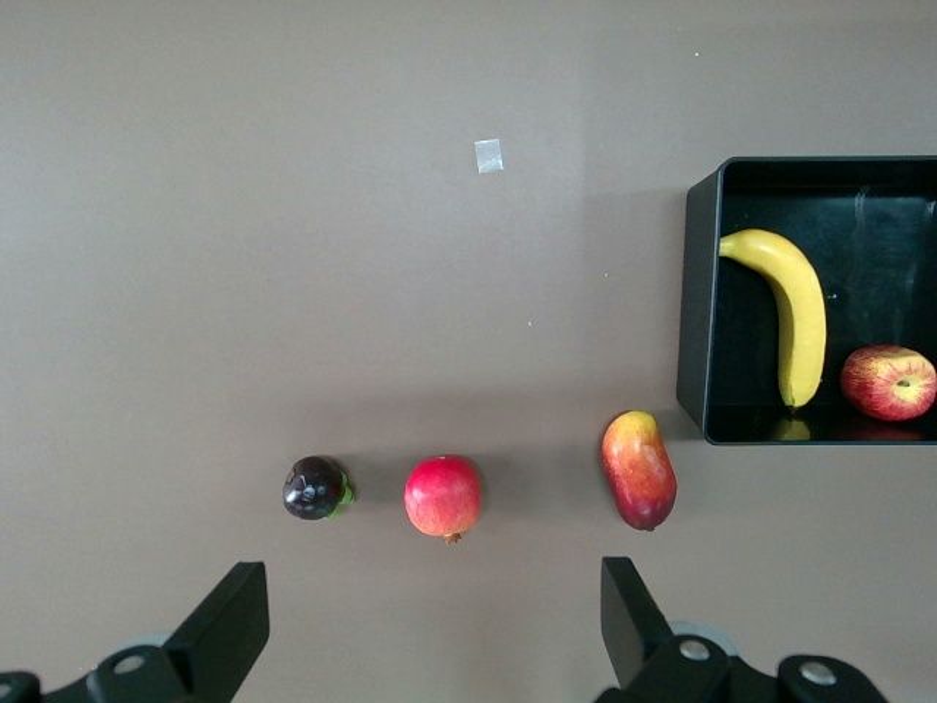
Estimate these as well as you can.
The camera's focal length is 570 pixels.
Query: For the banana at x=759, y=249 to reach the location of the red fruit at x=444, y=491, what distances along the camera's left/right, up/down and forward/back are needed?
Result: left 11.6 inches, then down 9.0 inches, then forward 0.4 inches
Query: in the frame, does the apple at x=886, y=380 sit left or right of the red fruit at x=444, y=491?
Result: right
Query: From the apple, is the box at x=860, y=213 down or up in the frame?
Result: up
